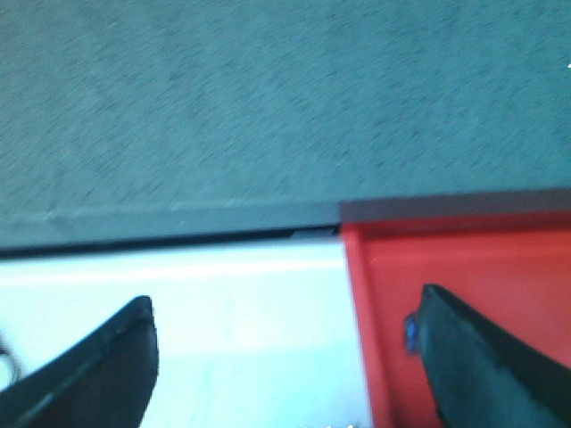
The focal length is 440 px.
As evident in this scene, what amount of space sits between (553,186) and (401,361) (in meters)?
0.169

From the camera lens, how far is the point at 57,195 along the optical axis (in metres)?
0.334

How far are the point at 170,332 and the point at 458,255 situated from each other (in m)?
0.254

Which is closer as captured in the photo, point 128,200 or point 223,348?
point 128,200

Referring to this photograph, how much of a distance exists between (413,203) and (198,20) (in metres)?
0.272

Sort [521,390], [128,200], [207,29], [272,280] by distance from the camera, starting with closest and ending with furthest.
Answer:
[521,390] → [128,200] → [272,280] → [207,29]

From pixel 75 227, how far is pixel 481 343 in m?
0.335

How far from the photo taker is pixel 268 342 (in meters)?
0.358

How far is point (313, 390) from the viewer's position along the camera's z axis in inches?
13.27

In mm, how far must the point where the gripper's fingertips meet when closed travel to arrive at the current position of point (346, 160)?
229

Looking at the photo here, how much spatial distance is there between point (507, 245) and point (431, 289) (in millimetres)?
315

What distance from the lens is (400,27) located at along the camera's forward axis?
1.326 ft

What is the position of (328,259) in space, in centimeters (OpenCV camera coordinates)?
(3.7, 5.0, 39.1)

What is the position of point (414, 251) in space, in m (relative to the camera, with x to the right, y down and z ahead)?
(0.111, 0.041, 0.386)

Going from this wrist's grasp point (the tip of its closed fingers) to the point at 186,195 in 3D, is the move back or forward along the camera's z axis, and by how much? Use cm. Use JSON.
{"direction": "forward", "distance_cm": 20.9}

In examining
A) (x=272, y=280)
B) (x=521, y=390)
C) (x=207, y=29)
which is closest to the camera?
(x=521, y=390)

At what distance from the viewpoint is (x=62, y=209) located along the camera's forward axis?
1.077 feet

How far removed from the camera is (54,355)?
363 millimetres

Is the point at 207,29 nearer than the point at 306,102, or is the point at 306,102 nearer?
the point at 306,102

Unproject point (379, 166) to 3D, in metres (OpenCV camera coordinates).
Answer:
(0.069, -0.029, 0.328)

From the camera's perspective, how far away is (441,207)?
1.103 feet

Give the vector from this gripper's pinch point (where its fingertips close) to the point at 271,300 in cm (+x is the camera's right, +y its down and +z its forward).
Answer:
(-1.5, 5.1, 25.9)

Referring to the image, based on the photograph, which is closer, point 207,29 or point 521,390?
point 521,390

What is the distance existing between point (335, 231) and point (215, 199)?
0.429ft

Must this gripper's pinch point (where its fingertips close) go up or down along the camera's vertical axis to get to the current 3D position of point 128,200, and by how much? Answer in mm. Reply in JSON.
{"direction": "up", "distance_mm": 35}

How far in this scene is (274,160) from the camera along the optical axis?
337 millimetres

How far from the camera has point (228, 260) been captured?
1.301 ft
